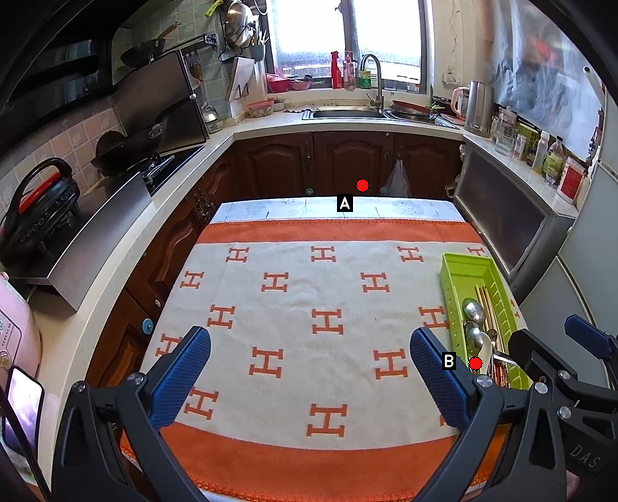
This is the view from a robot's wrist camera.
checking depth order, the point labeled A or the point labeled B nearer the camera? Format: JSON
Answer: {"value": "point labeled B"}
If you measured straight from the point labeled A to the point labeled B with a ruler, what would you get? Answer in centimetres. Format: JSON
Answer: {"value_cm": 97}
